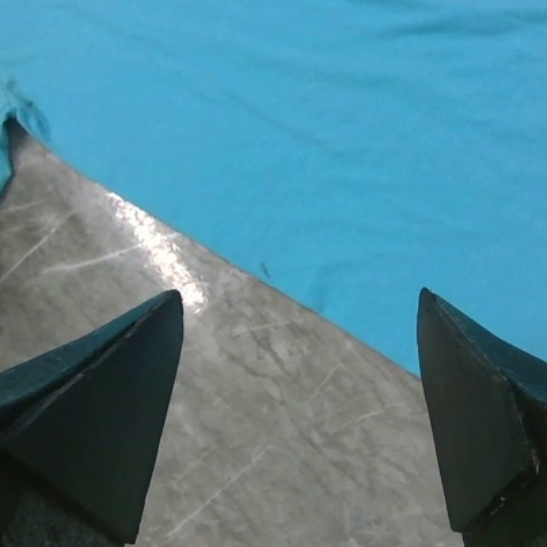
For the turquoise cloth near (379, 107), what's the left/right correction for the gripper? (Unit: centimeters) Answer in a sentence.
=> The arm's lateral step to align the jaws with the turquoise cloth near (379, 107) is 4.5 centimeters right.
How far forward until the jaws are level with the turquoise cloth near (379, 107)? (Unit: centimeters) Answer in a sentence.
=> The forward offset of the turquoise cloth near (379, 107) from the gripper's fingertips along the gripper's pointing direction is 20.8 centimeters.
